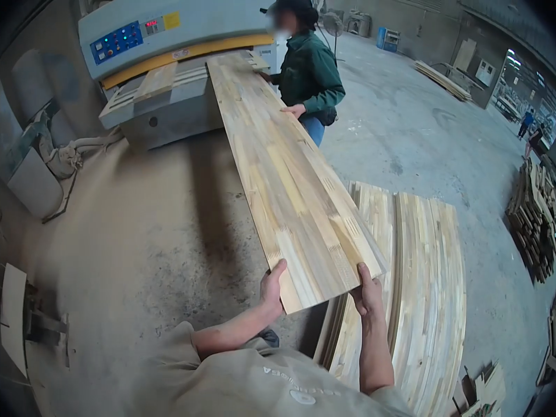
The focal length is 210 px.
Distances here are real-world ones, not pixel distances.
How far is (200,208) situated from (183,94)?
40.12 inches

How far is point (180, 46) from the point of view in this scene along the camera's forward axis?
144.9cm

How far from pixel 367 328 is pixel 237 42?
91.39 inches

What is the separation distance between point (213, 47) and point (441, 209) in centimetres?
251.4

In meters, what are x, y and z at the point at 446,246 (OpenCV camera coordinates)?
(1.240, 0.270, 1.183)

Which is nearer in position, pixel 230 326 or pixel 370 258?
pixel 230 326

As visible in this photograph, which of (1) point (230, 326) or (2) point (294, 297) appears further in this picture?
(2) point (294, 297)

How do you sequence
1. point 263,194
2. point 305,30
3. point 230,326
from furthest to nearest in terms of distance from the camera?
point 305,30, point 263,194, point 230,326

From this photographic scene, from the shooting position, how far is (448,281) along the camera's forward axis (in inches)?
41.02

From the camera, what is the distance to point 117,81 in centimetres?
144.2

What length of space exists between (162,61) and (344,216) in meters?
2.214

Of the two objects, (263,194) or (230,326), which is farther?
(263,194)

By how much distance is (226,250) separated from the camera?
5.402 ft

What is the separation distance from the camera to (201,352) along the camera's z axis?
345 millimetres

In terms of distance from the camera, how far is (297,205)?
609mm

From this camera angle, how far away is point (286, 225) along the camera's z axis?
0.571 metres

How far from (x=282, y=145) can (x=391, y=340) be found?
3.775ft

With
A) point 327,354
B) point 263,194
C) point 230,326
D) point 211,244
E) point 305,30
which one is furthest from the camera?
point 211,244

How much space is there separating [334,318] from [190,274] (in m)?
1.109

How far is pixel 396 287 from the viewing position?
3.609 ft

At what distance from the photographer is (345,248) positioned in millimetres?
534

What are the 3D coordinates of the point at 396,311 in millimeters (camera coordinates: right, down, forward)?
(688, 589, 991)

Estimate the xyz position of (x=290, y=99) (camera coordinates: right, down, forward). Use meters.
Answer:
(0.069, -0.590, 1.038)
